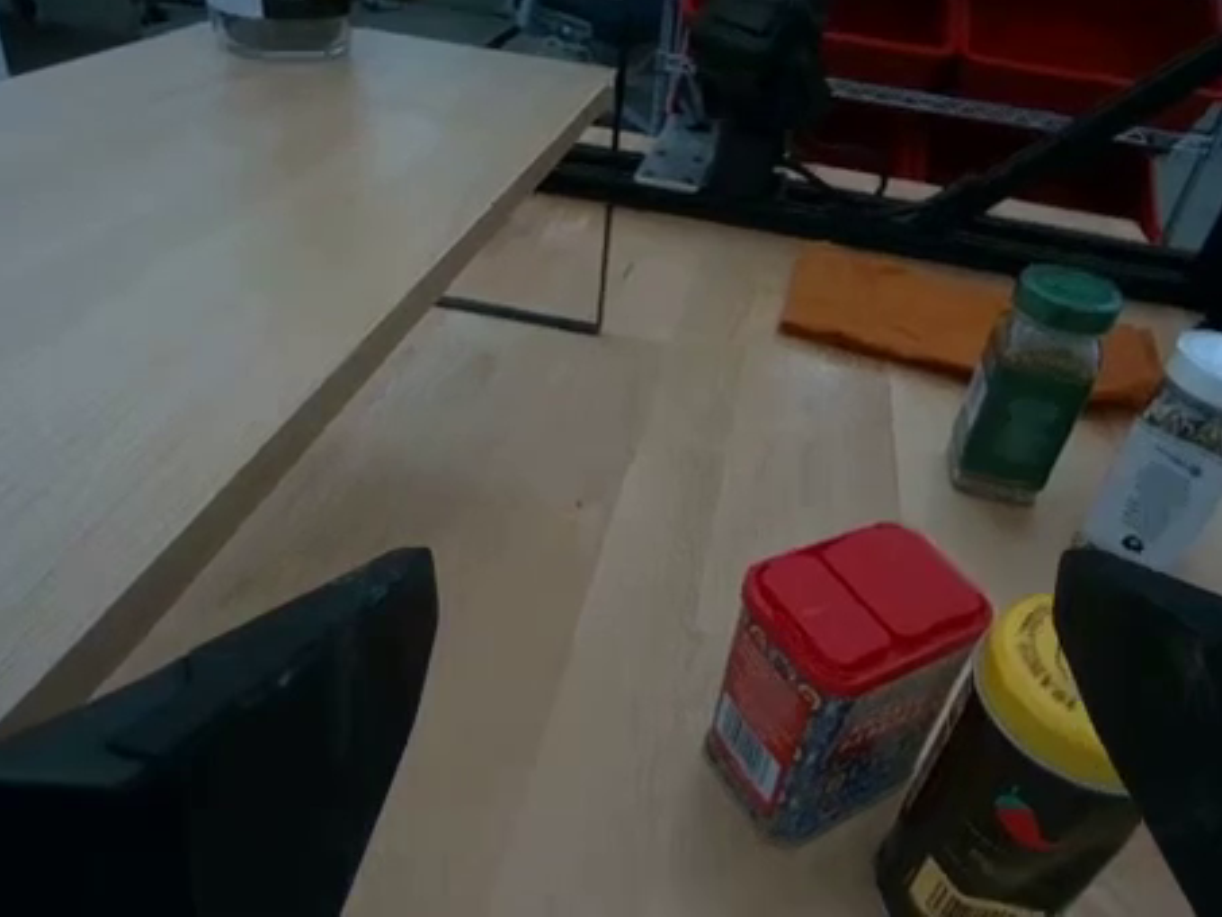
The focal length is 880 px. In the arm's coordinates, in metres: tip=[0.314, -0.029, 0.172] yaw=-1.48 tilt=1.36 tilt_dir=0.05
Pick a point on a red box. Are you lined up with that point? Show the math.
Red box: pixel (842, 675)
Going straight down, the gripper lands: below the picture
Offset right in the picture ≈ 0.048 m
Offset up in the picture ≈ 0.076 m
Picture right, in the arm's axes = (cos(yaw), sin(yaw)) = (cos(-1.48), sin(-1.48)) = (0.091, -0.996)
Picture up, in the arm's axes = (-sin(yaw), cos(yaw)) = (0.996, 0.091)
Move = offset right * picture right + offset up * picture up = 0.048 * (0.091, -0.996) + 0.076 * (0.996, 0.091) = (0.080, -0.041) m
New position = tip + move = (0.314, -0.029) + (0.080, -0.041) = (0.394, -0.070) m
Length of the move = sqrt(0.080^2 + (-0.041)^2) = 0.090 m
Lined up (within 0.02 m)? 0.090 >= 0.02, so no
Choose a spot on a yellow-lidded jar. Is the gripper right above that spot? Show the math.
Yellow-lidded jar: pixel (1007, 783)
Going straight down, the gripper lands: below the picture
Offset right in the picture ≈ 0.082 m
Offset up in the picture ≈ 0.045 m
Picture right, in the arm's axes = (cos(yaw), sin(yaw)) = (cos(-1.48), sin(-1.48)) = (0.091, -0.996)
Picture up, in the arm's axes = (-sin(yaw), cos(yaw)) = (0.996, 0.091)
Move = offset right * picture right + offset up * picture up = 0.082 * (0.091, -0.996) + 0.045 * (0.996, 0.091) = (0.052, -0.078) m
New position = tip + move = (0.314, -0.029) + (0.052, -0.078) = (0.366, -0.107) m
Length of the move = sqrt(0.052^2 + (-0.078)^2) = 0.094 m
Lined up (within 0.02 m)? 0.094 >= 0.02, so no
